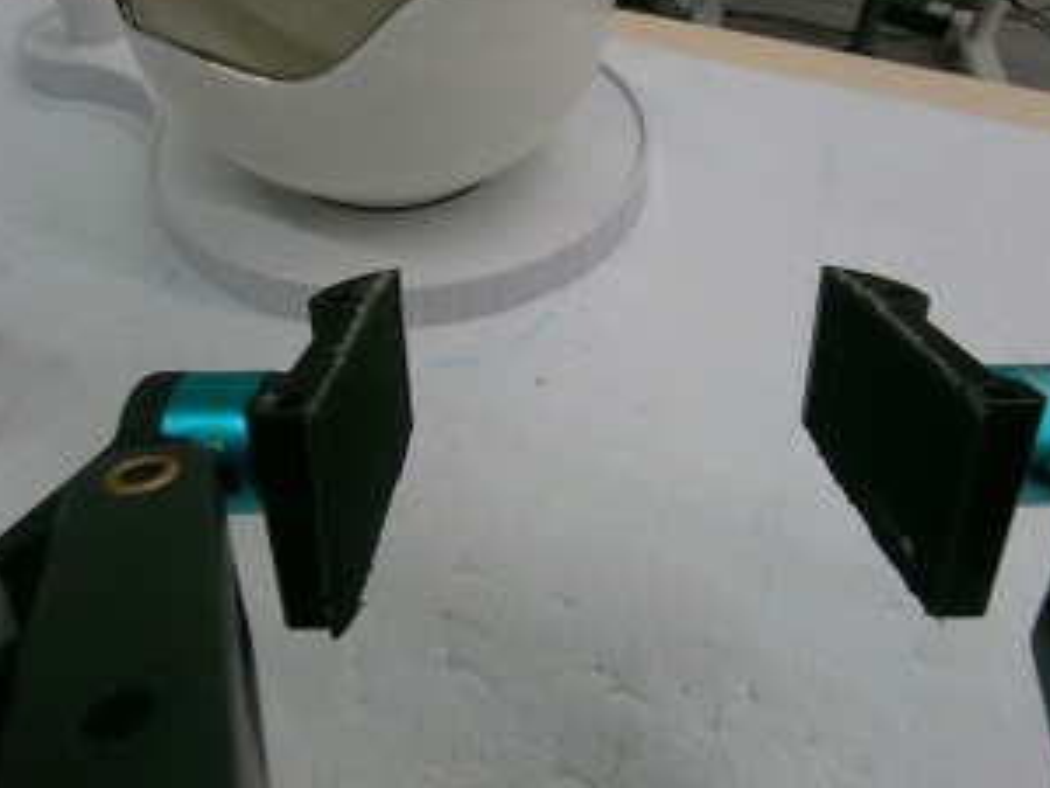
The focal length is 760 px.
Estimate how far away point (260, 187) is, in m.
0.236
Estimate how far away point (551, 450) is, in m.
0.191
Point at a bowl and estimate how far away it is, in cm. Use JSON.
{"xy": [372, 68], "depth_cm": 16.9}
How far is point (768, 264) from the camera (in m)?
0.242
